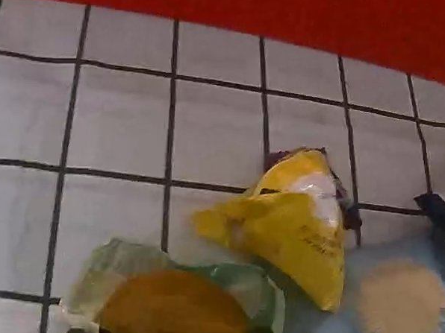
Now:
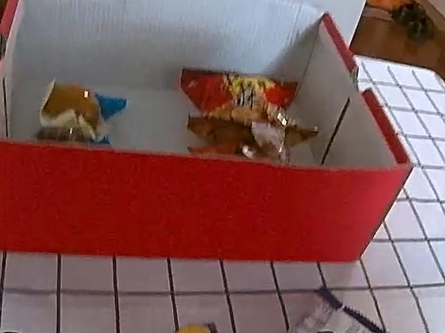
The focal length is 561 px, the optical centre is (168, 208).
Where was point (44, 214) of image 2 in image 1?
out of view
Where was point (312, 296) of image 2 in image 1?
out of view
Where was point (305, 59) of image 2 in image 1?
out of view
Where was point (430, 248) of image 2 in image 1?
out of view
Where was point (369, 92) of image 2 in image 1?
out of view
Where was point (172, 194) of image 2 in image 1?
out of view
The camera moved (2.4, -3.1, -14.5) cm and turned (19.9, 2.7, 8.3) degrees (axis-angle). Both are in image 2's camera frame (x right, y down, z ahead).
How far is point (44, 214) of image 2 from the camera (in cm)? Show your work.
Match in image 1: out of view, so can't triangulate
Depth by eye ≈ 34.6 cm
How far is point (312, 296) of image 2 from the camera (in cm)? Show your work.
Match in image 1: out of view, so can't triangulate
Depth by eye ≈ 39.2 cm
